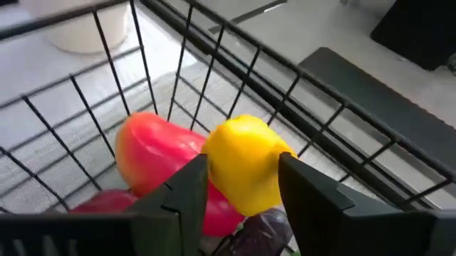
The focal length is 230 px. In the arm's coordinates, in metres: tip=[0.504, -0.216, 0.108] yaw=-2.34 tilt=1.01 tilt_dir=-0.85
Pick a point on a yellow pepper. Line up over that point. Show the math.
Yellow pepper: pixel (242, 171)
Where the gripper would land: (249, 167)
Error right in the image ≈ -0.004 m
Error up in the image ≈ -0.002 m
Image right, in the arm's axes = (cos(yaw), sin(yaw)) = (cos(-2.34), sin(-2.34)) = (-0.696, -0.718)
Image up, in the arm's axes = (-sin(yaw), cos(yaw)) = (0.718, -0.696)
Move = error right × image right + error up × image up = -0.004 × (-0.696, -0.718) + (-0.002) × (0.718, -0.696) = (0.001, 0.004) m
Goal = tip + move = (0.504, -0.216) + (0.001, 0.004) = (0.505, -0.212) m
Distance to move = √(0.001² + 0.004²) = 0.004 m
Lined up already (within 0.02 m)? 0.004 < 0.02, so yes
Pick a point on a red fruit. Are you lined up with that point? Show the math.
Red fruit: pixel (154, 156)
Where the gripper would land: (249, 167)
Error right in the image ≈ -0.052 m
Error up in the image ≈ 0.023 m
Image right, in the arm's axes = (cos(yaw), sin(yaw)) = (cos(-2.34), sin(-2.34)) = (-0.696, -0.718)
Image up, in the arm's axes = (-sin(yaw), cos(yaw)) = (0.718, -0.696)
Move = error right × image right + error up × image up = -0.052 × (-0.696, -0.718) + 0.023 × (0.718, -0.696) = (0.053, 0.021) m
Goal = tip + move = (0.504, -0.216) + (0.053, 0.021) = (0.557, -0.195) m
Distance to move = √(0.053² + 0.021²) = 0.057 m
Lined up (within 0.02 m)? 0.057 ≥ 0.02, so no
